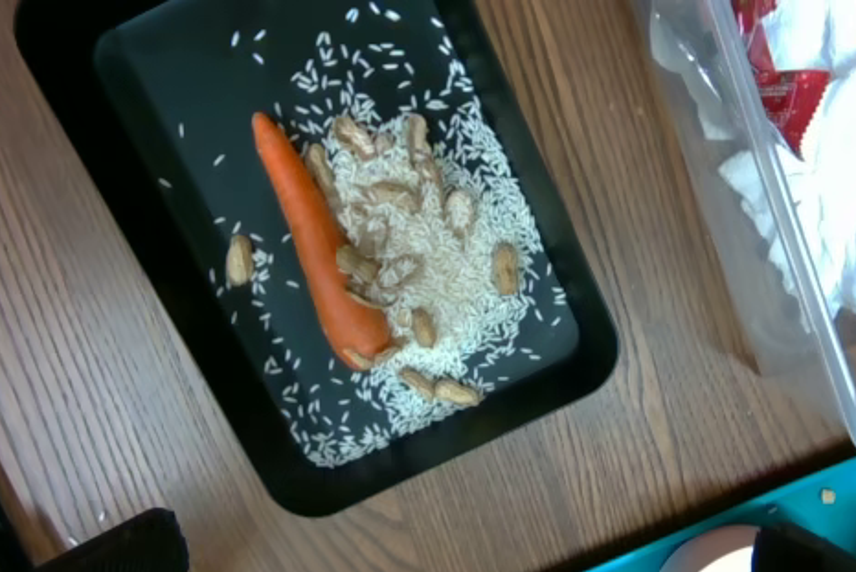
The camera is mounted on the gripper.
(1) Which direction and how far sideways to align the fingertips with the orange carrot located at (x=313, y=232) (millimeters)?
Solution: 80 mm left
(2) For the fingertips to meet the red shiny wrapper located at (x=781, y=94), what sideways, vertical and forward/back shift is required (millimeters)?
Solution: 138 mm right / 51 mm up / 213 mm forward
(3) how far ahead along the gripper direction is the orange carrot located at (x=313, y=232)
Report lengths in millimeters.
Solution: 221 mm
